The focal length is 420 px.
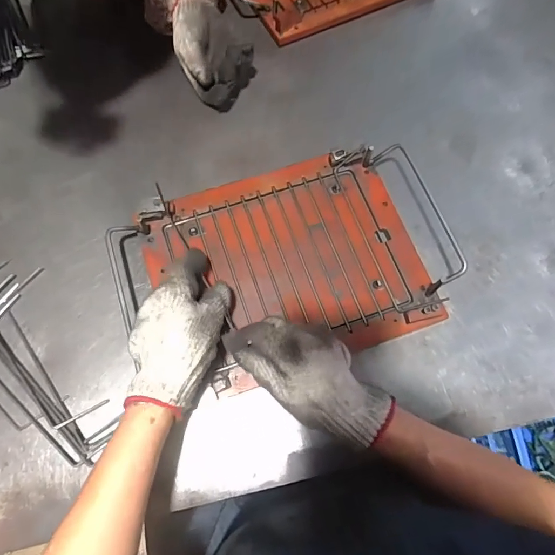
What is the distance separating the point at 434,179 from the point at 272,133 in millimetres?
222

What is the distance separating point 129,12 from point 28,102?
20.5 centimetres

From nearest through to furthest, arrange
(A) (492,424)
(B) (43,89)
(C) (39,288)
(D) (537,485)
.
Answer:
(D) (537,485), (A) (492,424), (C) (39,288), (B) (43,89)

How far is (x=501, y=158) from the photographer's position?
1.811 feet

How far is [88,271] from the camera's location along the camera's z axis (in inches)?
19.45

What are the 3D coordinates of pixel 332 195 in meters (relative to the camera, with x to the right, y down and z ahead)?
(0.067, -0.100, 0.510)

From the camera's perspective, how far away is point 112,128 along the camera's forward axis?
0.565m

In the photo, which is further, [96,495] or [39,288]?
[39,288]

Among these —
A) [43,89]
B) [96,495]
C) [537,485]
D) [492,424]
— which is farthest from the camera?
[43,89]

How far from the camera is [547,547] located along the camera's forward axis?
266mm

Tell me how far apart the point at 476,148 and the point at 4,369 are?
0.634 meters

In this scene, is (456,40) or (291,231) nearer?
(291,231)

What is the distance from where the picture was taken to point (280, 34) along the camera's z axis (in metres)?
0.600

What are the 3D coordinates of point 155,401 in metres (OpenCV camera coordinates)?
(-0.095, 0.097, 0.323)

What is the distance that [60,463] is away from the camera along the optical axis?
0.422 meters

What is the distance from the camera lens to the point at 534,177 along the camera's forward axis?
0.536m

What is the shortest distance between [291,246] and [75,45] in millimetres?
448

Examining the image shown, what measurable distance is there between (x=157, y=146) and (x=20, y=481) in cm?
41.5

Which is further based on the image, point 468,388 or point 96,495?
point 468,388

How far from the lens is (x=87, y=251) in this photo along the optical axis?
501mm

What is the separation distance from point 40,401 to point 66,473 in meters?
0.078

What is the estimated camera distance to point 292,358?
1.112 ft

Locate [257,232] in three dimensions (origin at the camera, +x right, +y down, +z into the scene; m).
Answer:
(-0.024, -0.053, 0.495)
